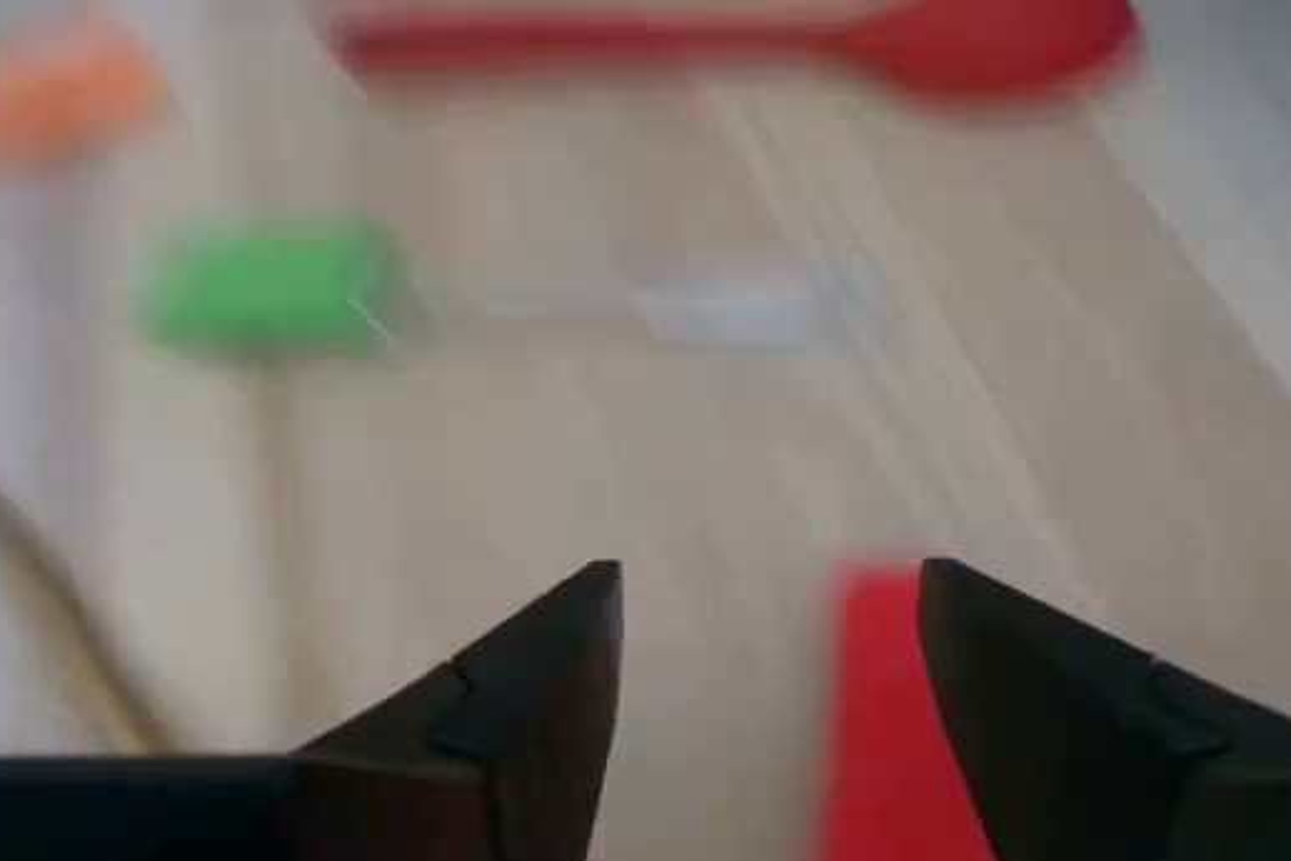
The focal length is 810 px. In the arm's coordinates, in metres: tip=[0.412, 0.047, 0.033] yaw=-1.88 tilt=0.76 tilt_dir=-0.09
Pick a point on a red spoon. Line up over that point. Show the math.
Red spoon: at (955, 48)
Going straight down, the gripper lands at: (793, 633)
Offset right in the image ≈ 0.043 m
Offset up in the image ≈ 0.126 m
Image right, in the arm's axes = (cos(yaw), sin(yaw)) = (cos(-1.88), sin(-1.88)) = (-0.304, -0.953)
Image up, in the arm's axes = (-sin(yaw), cos(yaw)) = (0.953, -0.304)
Move = offset right × image right + offset up × image up = 0.043 × (-0.304, -0.953) + 0.126 × (0.953, -0.304) = (0.107, -0.079) m
Goal = tip + move = (0.412, 0.047) + (0.107, -0.079) = (0.519, -0.032) m
Distance to move = √(0.107² + (-0.079)²) = 0.133 m
Lined up before moving (within 0.02 m)? 0.133 ≥ 0.02, so no
